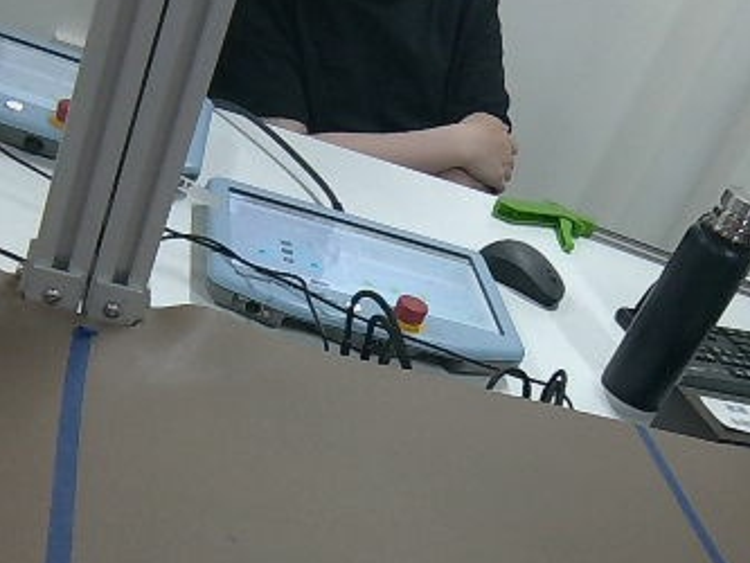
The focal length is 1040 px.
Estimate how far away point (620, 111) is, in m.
2.669
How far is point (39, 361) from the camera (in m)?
0.546
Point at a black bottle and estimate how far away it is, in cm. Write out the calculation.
Pixel: (708, 266)
Edge pixels: (660, 280), (717, 316)
Apparent size = sqrt((717 - 660)**2 + (316 - 280)**2) = 67 px
True size ~ 6.4 cm
Distance = focal length * true size / apparent size = 1040 * 6.4 / 67 = 99.3 cm
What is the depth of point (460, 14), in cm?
152.0
